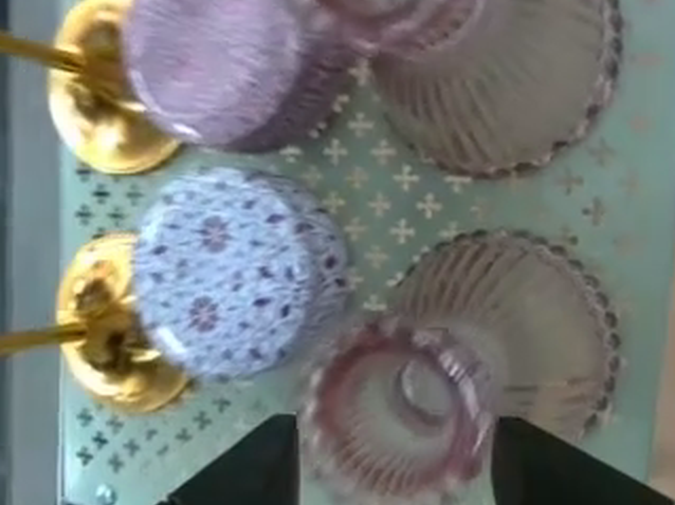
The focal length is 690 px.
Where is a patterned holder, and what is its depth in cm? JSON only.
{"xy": [242, 254], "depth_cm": 19.8}
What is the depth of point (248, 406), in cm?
25.1
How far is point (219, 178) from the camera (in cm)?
20.0
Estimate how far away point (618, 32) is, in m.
0.186
